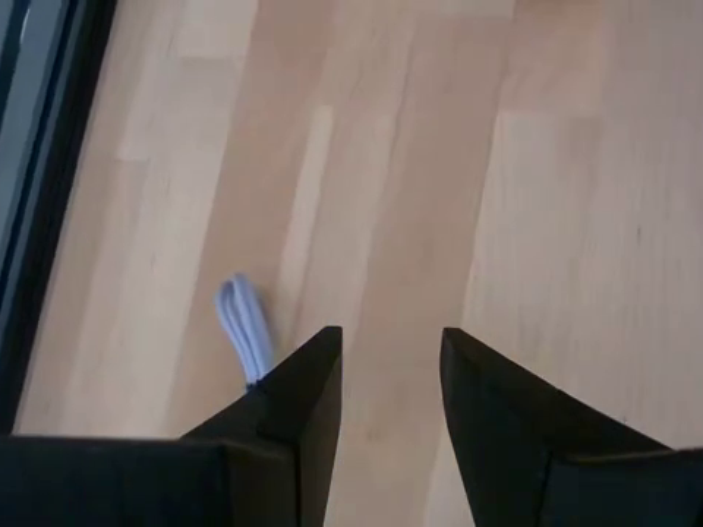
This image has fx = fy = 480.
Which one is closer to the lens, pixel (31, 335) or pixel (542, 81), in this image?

pixel (542, 81)

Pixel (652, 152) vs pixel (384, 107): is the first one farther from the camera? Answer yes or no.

no

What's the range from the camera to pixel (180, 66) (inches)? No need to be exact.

11

